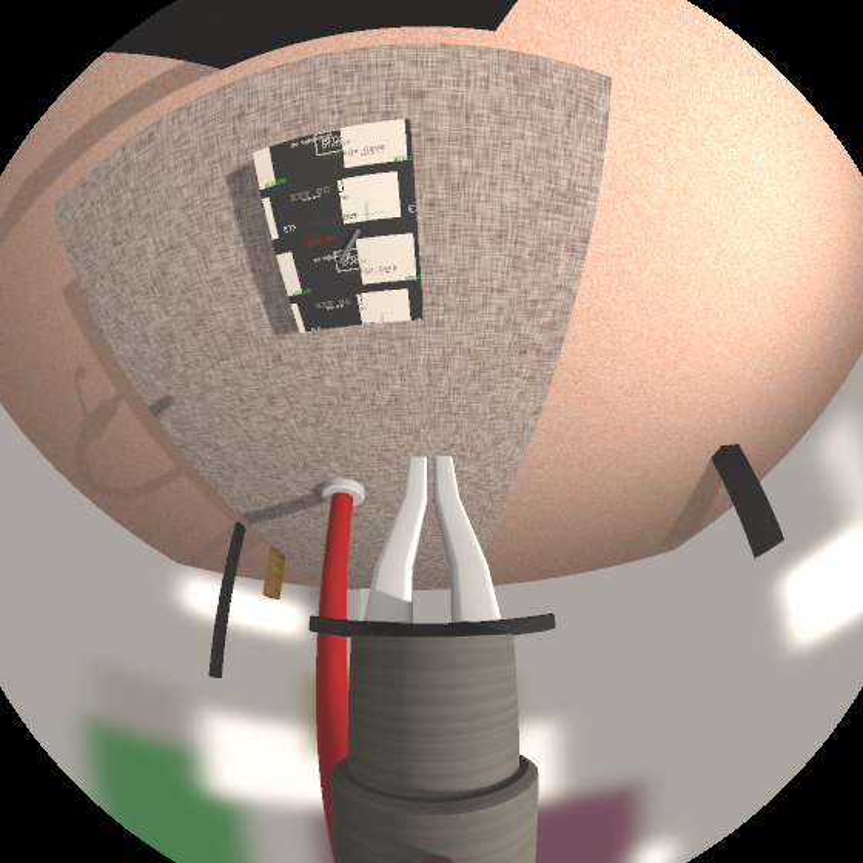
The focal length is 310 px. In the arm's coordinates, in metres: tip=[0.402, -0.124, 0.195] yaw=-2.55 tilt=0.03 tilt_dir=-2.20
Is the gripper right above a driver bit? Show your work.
Driver bit: at (349, 245)
Going straight down, the gripper lands at: (423, 271)
Error right in the picture ≈ -0.068 m
Error up in the picture ≈ 0.044 m
Picture right, in the arm's axes = (cos(yaw), sin(yaw)) = (cos(-2.55), sin(-2.55)) = (-0.830, -0.558)
Picture up, in the arm's axes = (-sin(yaw), cos(yaw)) = (0.558, -0.830)
Move = error right × picture right + error up × picture up = -0.068 × (-0.830, -0.558) + 0.044 × (0.558, -0.830) = (0.081, 0.001) m
Target = tip + move = (0.402, -0.124) + (0.081, 0.001) = (0.483, -0.123) m
Distance to move = √(0.081² + 0.001²) = 0.081 m
Lined up (within 0.02 m)? 0.081 ≥ 0.02, so no
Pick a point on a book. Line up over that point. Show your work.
Book: at (327, 214)
Going straight down, the gripper lands at: (423, 271)
Error right in the picture ≈ -0.085 m
Error up in the picture ≈ 0.076 m
Picture right, in the arm's axes = (cos(yaw), sin(yaw)) = (cos(-2.55), sin(-2.55)) = (-0.830, -0.558)
Picture up, in the arm's axes = (-sin(yaw), cos(yaw)) = (0.558, -0.830)
Move = error right × picture right + error up × picture up = -0.085 × (-0.830, -0.558) + 0.076 × (0.558, -0.830) = (0.113, -0.016) m
Target = tip + move = (0.402, -0.124) + (0.113, -0.016) = (0.515, -0.140) m
Distance to move = √(0.113² + (-0.016)²) = 0.114 m
Lined up already (within 0.02 m)? 0.114 ≥ 0.02, so no
